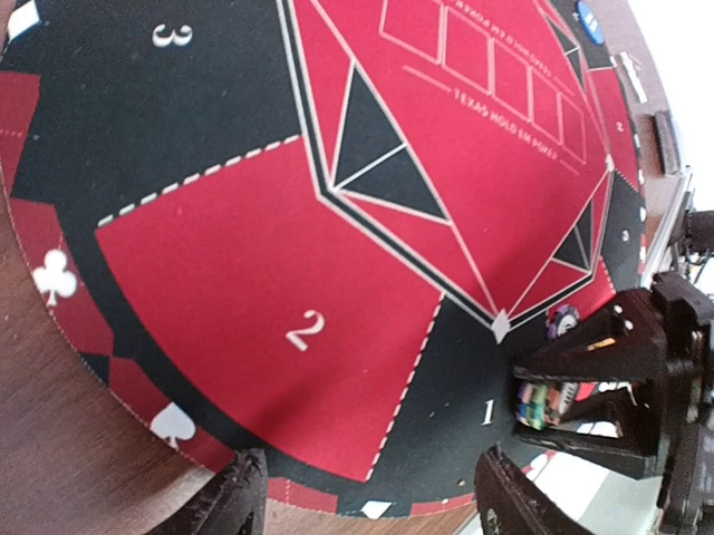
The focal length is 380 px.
Need the left-right offset of the blue disc wrt the fingertips.
Answer: right: 0.212 meters
how far ahead along the gripper direction is the blue disc
Answer: approximately 0.289 meters
Gripper-frame vertical error to the blue disc?
Answer: up: 0.204 meters
